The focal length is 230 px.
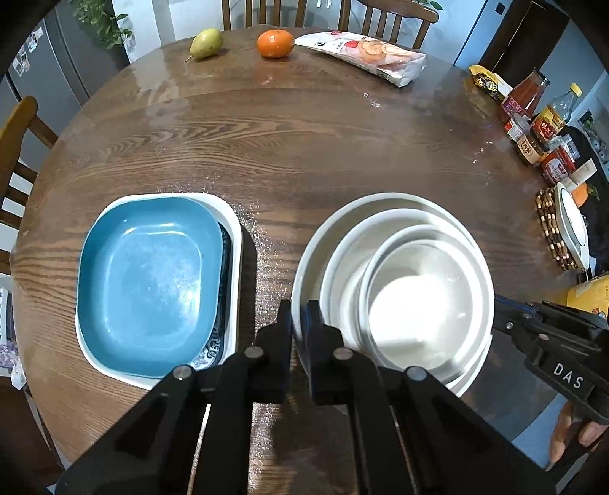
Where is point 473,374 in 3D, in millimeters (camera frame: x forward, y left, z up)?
(99, -101, -75)

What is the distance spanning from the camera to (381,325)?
0.402 feet

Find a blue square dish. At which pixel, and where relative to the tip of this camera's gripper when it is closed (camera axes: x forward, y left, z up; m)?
(149,263), offset (0.021, 0.122, 0.024)

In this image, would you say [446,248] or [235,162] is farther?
[235,162]

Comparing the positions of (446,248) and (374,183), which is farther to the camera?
(374,183)

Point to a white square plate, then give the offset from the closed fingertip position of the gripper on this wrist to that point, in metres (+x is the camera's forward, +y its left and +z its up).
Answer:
(234, 229), offset (0.025, 0.049, 0.049)

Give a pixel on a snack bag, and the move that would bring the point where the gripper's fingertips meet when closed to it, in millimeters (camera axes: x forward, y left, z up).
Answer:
(365, 57), offset (131, -93, 331)

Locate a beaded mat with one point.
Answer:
[552, 225]

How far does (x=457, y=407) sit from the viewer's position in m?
0.047

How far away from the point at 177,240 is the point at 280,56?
0.332m

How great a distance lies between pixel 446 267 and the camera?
0.399 ft

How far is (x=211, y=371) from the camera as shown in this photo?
0.231 ft

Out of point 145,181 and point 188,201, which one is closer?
point 188,201

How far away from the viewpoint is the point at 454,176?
0.234 metres

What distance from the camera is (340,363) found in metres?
0.073

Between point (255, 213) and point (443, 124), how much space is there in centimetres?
30.9

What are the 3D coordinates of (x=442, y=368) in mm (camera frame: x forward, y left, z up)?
(100, -74, -65)

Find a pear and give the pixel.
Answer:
(206, 43)

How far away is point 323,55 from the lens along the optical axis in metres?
0.307

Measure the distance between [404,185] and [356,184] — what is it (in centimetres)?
5.4

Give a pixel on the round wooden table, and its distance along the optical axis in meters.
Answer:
[286, 137], 0.222 meters

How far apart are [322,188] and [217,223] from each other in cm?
10.0

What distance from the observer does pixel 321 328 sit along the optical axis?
0.094 metres
